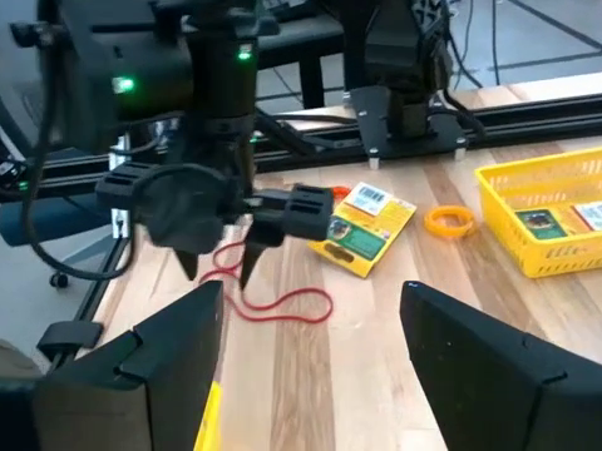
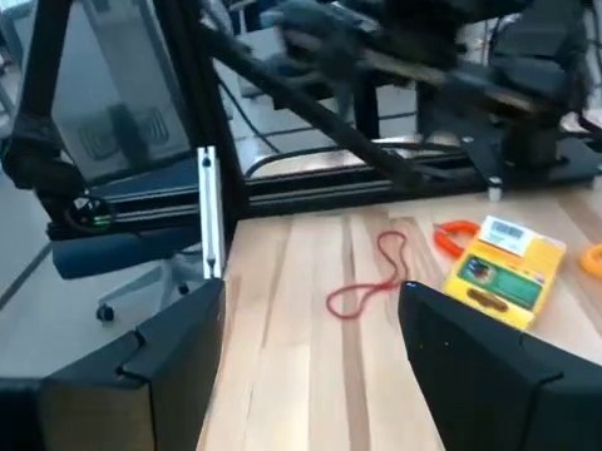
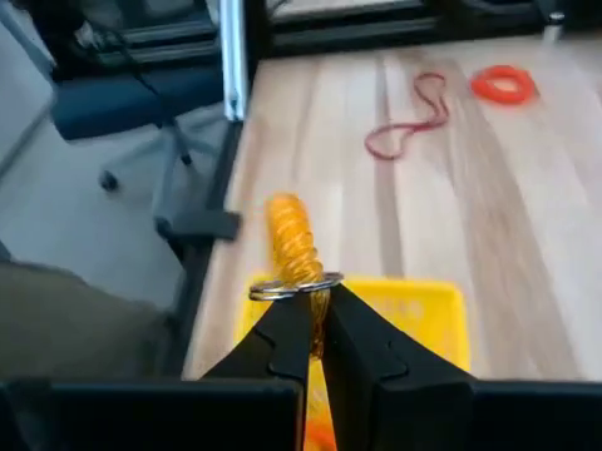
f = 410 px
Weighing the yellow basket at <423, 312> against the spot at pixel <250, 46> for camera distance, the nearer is the yellow basket at <423, 312>.
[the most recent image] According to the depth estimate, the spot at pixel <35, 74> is 2360 mm from the camera.
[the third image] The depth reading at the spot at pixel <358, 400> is 68 mm.
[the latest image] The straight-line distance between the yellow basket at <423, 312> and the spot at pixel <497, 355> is 60 mm.
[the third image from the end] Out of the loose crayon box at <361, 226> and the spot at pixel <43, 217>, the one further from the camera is the spot at pixel <43, 217>.
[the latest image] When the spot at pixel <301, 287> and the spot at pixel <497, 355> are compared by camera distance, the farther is the spot at pixel <497, 355>.
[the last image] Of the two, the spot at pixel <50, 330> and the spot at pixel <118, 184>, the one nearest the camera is the spot at pixel <50, 330>.
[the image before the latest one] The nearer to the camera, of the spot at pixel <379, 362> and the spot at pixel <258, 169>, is the spot at pixel <379, 362>.
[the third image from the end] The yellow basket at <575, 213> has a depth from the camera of 411 mm.
